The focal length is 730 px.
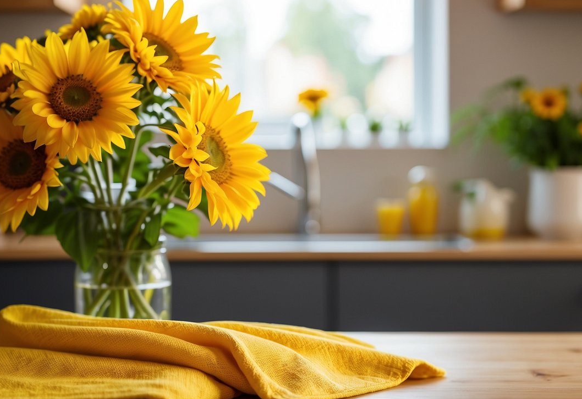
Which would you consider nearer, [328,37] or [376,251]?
[376,251]

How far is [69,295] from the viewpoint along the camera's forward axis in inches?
85.8

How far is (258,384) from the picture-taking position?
0.75 m

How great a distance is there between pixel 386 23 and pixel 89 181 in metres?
2.37

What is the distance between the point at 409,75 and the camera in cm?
305

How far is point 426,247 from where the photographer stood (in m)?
2.54

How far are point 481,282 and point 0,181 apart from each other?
167 centimetres

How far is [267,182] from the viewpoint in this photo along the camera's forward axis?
2665 mm

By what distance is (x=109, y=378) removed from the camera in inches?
29.6

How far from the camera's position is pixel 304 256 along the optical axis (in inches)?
84.3

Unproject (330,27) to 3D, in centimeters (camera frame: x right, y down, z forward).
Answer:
(16, -72, 306)

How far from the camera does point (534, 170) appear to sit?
263 cm

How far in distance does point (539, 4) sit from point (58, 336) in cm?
218

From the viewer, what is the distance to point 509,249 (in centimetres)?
221

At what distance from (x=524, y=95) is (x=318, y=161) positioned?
2.62 feet

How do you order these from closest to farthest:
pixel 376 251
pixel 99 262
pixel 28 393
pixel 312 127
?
pixel 28 393
pixel 99 262
pixel 376 251
pixel 312 127

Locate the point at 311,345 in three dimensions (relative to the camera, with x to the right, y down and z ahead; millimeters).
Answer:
(24, 173, 863)

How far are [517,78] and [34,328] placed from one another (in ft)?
7.83

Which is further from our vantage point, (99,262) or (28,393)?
(99,262)

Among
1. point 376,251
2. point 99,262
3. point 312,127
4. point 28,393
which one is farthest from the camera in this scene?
point 312,127

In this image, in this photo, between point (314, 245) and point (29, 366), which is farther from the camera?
point (314, 245)

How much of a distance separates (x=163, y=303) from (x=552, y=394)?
1.55ft

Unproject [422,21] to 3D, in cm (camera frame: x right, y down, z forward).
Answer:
(54, -73, 301)
